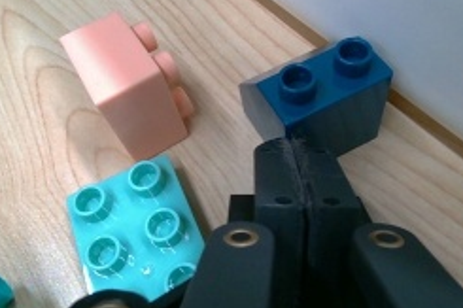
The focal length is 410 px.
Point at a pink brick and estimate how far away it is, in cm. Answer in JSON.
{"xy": [125, 84], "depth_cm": 10.7}
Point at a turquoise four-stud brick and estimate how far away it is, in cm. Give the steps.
Position in the image: (137, 225)
Edge pixels: (80, 259), (191, 212)
Apparent size = sqrt((191 - 80)**2 + (259 - 212)**2) = 121 px
Physical size ~ 3.0 cm
Distance = focal length * physical size / apparent size = 410 * 3.0 / 121 = 10.2 cm
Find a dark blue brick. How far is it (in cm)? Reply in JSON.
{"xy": [320, 99], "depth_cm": 9.4}
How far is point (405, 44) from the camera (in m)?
0.105
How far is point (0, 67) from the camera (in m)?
0.163
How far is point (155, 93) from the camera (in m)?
0.113
